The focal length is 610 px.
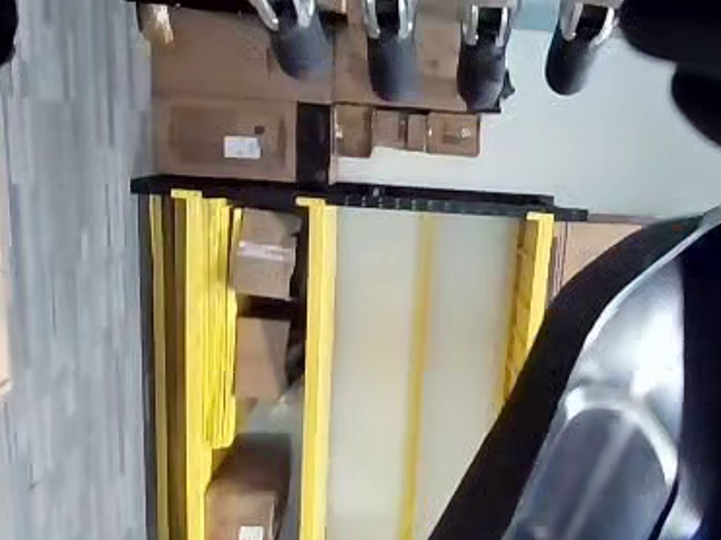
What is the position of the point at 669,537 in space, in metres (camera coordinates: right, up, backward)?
(0.156, -0.135, -0.290)

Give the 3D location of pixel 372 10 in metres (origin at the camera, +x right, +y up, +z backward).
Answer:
(0.005, 0.084, -0.195)

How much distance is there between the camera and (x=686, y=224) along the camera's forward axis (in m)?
0.24

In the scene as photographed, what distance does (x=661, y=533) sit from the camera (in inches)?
11.42

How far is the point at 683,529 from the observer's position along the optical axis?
29.2 cm

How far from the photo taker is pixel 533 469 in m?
0.20

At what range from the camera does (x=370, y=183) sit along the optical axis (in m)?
2.02

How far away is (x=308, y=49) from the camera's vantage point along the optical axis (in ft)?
0.65

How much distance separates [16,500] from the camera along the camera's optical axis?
135.5 centimetres

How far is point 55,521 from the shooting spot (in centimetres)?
151.5

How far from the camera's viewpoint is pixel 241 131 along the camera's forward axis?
1.77 meters

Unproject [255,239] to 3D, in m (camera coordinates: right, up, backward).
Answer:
(-0.292, 0.085, -1.796)
